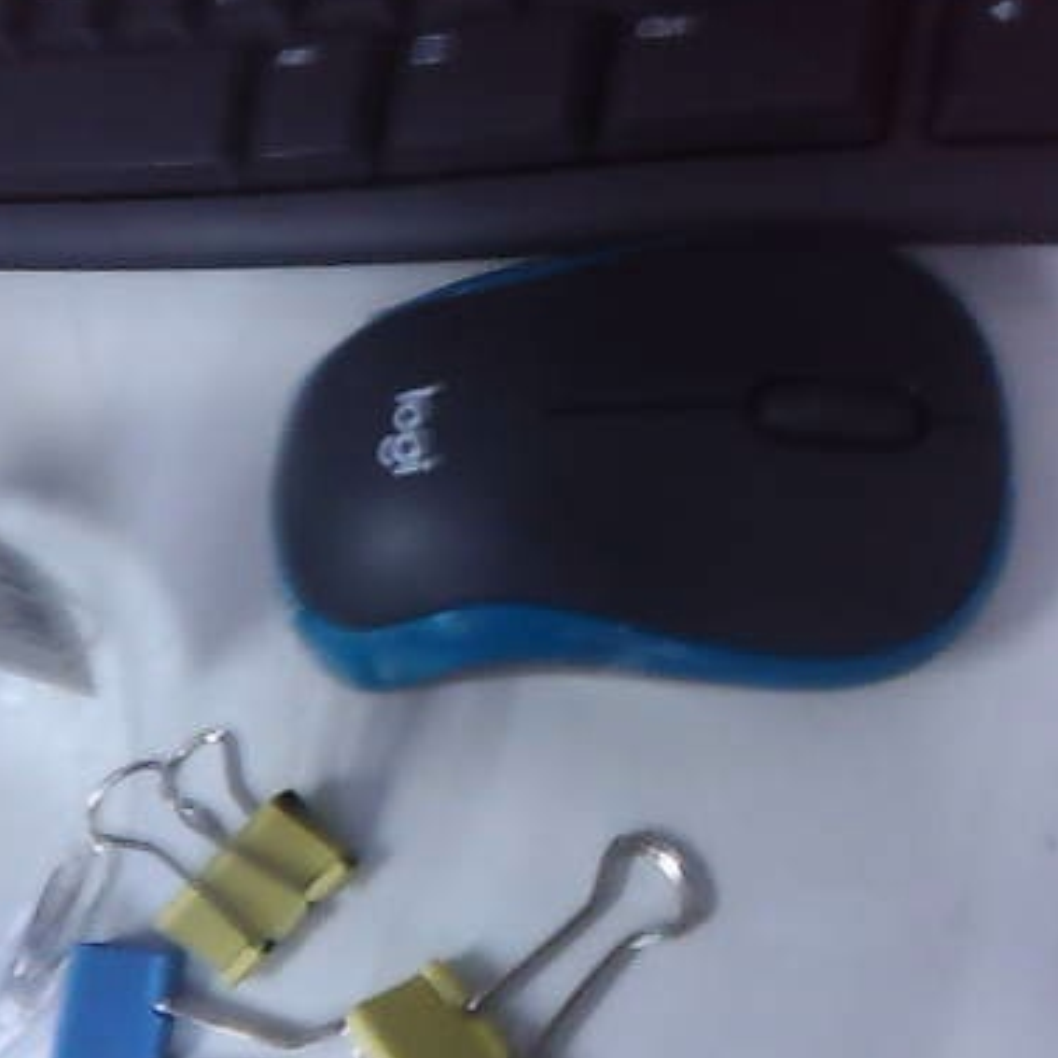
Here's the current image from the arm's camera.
In reality, the mouse located at 692,463 is 2.0 inches wide.
From one end to the other, the mouse located at 692,463 is roughly 3.6 inches.
Looking through the camera, the mouse located at 692,463 is about 5.7 inches away.
